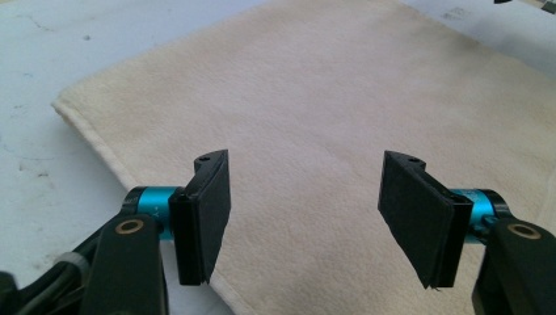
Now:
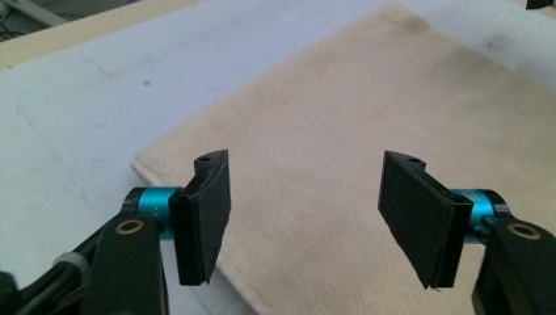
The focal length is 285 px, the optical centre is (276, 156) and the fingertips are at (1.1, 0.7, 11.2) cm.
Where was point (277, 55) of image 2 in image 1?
[226, 12]
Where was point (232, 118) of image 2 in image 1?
[169, 64]
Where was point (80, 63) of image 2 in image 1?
[15, 18]
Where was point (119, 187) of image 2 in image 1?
[43, 130]
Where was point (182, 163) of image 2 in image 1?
[108, 100]
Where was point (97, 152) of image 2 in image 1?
[22, 99]
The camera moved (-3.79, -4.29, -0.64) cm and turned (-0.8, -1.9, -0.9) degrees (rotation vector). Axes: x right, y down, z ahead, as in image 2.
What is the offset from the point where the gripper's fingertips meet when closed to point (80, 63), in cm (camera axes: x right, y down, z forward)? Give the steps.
Match in image 1: (15, 18)
Lens distortion: small
With the camera's turn undone = (15, 18) rotated by (0.8, 1.9, 0.9) degrees = (32, 13)
Disparity in y = 13 - 63 = -50 px
Pixels from centre = 13 - 156 = -143 px
Depth = (focal length * move down - pixels from centre * move ahead) / disparity = (285 * (-4.29) - (-143) * (-0.64)) / (-50) = (-1222.65 - 91.52) / (-50) = -1314.17 / (-50) = 26.3 cm
Right of the camera: about -18.4 cm
Down from the camera: about -8.7 cm
From the fingertips = (right, down, depth) - fingertips = (-18.4, -8.7, 26.3) - (1.1, 0.7, 11.2) = (-19.5, -9.4, 15.1) cm
Would the fingertips close on that exact spot? no
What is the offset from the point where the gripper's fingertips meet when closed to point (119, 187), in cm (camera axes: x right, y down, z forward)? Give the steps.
Match in image 1: (43, 130)
Lens distortion: small
With the camera's turn undone = (43, 130) rotated by (0.8, 1.9, 0.9) degrees = (58, 123)
Disparity in y = 123 - 187 = -64 px
Pixels from centre = 123 - 156 = -33 px
Depth = (focal length * move down - pixels from centre * move ahead) / disparity = (285 * (-4.29) - (-33) * (-0.64)) / (-64) = (-1222.65 - 21.12) / (-64) = -1243.77 / (-64) = 19.4 cm
Right of the camera = (x - centre x) * depth / focal length = (119 - 276) * 19.4 / 285 = -10.7 cm
Down from the camera = (y - centre y) * depth / focal length = (187 - 156) * 19.4 / 285 = 2.1 cm
From the fingertips = (right, down, depth) - fingertips = (-10.7, 2.1, 19.4) - (1.1, 0.7, 11.2) = (-11.8, 1.4, 8.2) cm
Would the fingertips close on that exact spot? no
